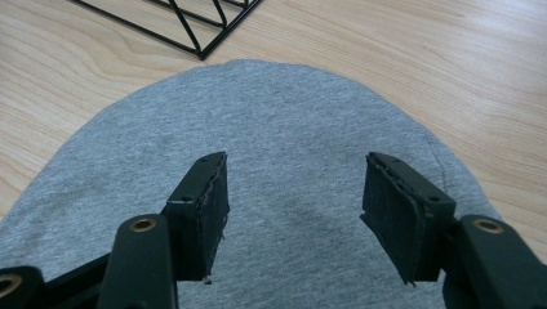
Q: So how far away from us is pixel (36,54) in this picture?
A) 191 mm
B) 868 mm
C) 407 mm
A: A)
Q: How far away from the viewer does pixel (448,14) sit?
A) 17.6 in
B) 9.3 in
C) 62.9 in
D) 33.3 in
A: B)
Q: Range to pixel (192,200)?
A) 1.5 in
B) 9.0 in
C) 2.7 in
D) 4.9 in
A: C)
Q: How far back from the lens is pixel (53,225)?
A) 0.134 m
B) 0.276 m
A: A)
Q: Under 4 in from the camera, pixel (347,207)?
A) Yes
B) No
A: B)
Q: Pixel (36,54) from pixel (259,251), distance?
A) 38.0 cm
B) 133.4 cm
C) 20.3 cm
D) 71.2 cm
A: C)
